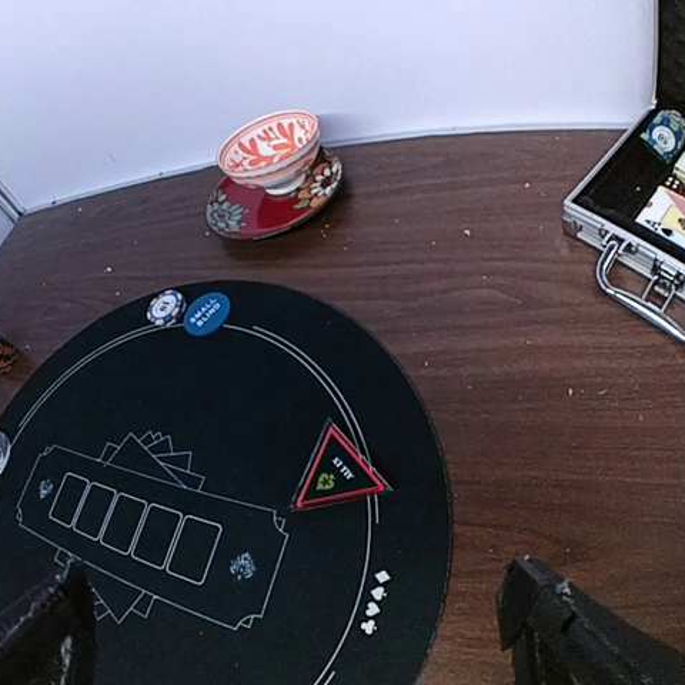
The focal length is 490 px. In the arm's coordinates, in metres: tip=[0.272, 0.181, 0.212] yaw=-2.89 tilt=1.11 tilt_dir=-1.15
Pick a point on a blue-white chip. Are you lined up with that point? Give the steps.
Blue-white chip: pixel (167, 307)
Spot straight below the gripper: (417, 632)
Offset right in the image ≈ -0.197 m
Offset up in the image ≈ 0.295 m
Image right, in the arm's axes = (cos(yaw), sin(yaw)) = (cos(-2.89), sin(-2.89)) = (-0.969, -0.249)
Image up, in the arm's axes = (-sin(yaw), cos(yaw)) = (0.249, -0.969)
Move = offset right × image right + offset up × image up = -0.197 × (-0.969, -0.249) + 0.295 × (0.249, -0.969) = (0.264, -0.237) m
New position = tip + move = (0.272, 0.181) + (0.264, -0.237) = (0.536, -0.056) m
Distance to move = √(0.264² + (-0.237)²) = 0.355 m
Lined up (within 0.02 m)? 0.355 ≥ 0.02, so no
